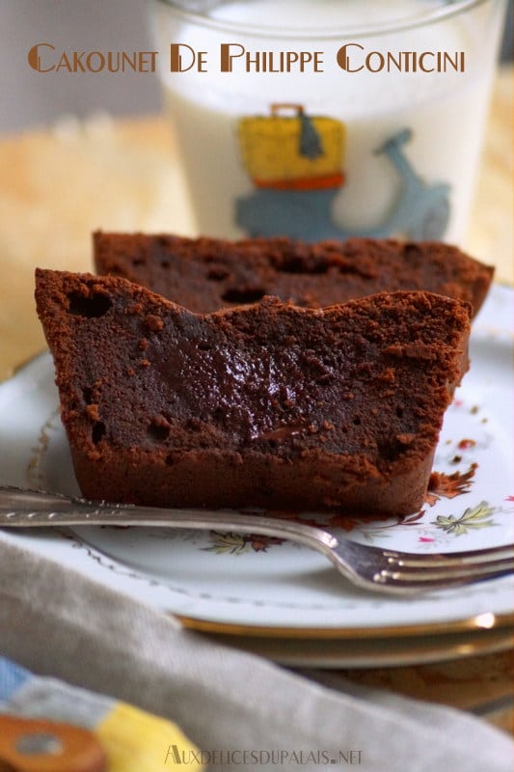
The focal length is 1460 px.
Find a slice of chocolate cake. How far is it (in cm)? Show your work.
Location: (252, 398)
Opposite edges: (59, 382), (445, 409)
Span in pixels = √((445 - 59)² + (409 - 382)²) = 387 px
True span ≈ 8.4 cm
Depth = focal length × true span / span in pixels = 1460 × 8.4 / 387 = 31.7 cm
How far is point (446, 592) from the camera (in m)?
0.286
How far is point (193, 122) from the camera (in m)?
0.421
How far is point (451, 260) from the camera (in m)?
0.372
